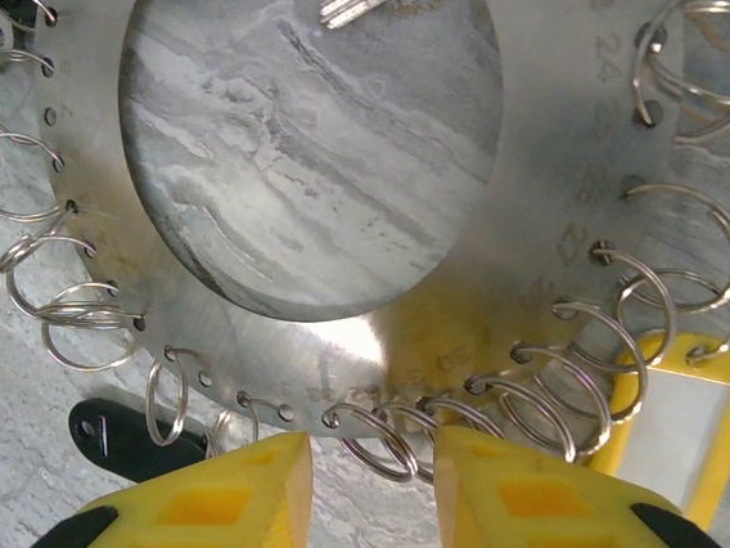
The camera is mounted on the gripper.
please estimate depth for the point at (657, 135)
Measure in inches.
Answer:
3.1 in
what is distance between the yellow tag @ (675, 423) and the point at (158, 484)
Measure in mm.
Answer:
89 mm
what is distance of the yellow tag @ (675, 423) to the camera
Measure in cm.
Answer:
9.2 cm
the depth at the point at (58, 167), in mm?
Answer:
127 mm
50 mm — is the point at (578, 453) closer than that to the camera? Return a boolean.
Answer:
False
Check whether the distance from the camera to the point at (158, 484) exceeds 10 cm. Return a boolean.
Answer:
False
